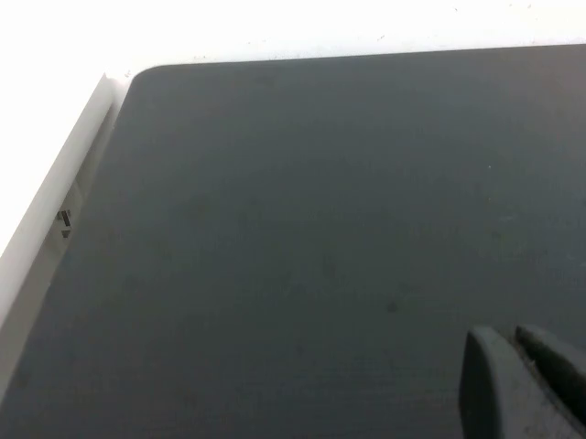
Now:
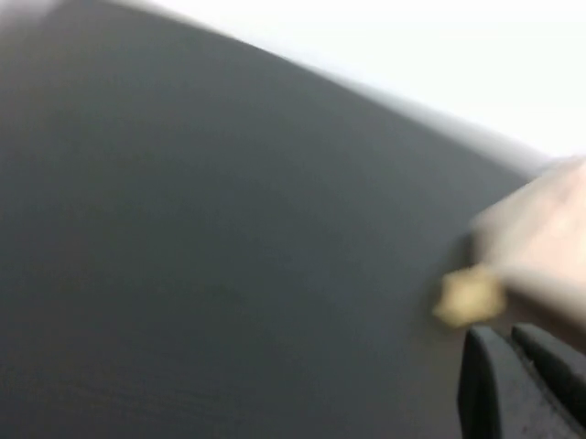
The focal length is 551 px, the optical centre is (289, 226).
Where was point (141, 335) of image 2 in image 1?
[306, 369]
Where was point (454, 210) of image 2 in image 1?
[584, 134]
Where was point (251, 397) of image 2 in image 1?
[425, 398]
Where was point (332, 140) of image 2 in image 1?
[427, 113]
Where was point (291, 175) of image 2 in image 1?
[396, 166]
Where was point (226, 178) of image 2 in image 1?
[336, 194]
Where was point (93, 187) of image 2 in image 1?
[225, 248]
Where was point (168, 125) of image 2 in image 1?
[268, 165]
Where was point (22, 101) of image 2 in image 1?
[146, 194]
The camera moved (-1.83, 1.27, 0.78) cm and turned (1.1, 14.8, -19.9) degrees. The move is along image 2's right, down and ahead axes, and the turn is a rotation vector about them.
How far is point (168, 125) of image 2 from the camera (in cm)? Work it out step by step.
Same point in image 1: (268, 165)
Lens distortion: small
Corrected for the turn = (268, 165) rotated by (-1.1, -14.8, 19.9) degrees = (145, 145)
Parallax in x = 145 − 168 = -23 px
Pixels from centre = 145 − 289 = -144 px
Depth = (focal length × move right − pixels from centre × move ahead) / parallax = (551 × (-1.83) − (-144) × 0.78) / (-23) = (-1008.33 − (-112.32)) / (-23) = -896.01 / (-23) = 39.0 cm
